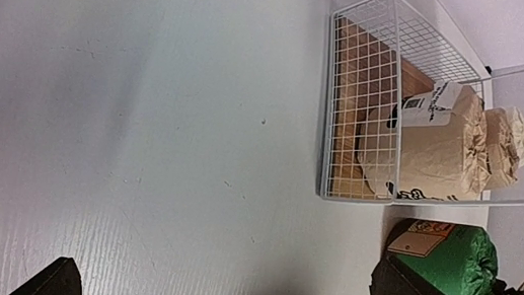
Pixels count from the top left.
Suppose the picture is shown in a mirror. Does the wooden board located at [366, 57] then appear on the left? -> Yes.
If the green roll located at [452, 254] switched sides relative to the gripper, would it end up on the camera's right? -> No.
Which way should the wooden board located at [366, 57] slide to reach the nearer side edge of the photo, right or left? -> Right.
